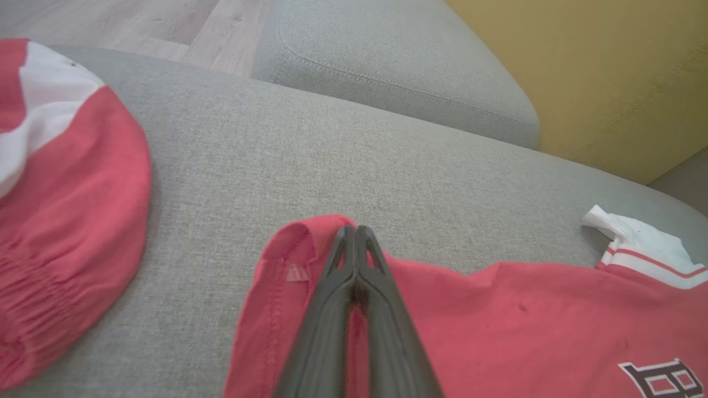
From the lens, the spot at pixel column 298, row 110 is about 9 in away.
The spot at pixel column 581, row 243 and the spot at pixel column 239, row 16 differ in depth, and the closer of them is the spot at pixel column 581, row 243.
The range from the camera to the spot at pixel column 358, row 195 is 7 in.
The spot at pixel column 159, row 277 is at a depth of 5 in.
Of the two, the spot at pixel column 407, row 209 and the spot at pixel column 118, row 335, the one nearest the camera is the spot at pixel column 118, row 335.
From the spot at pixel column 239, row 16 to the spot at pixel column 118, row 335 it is 56 in.
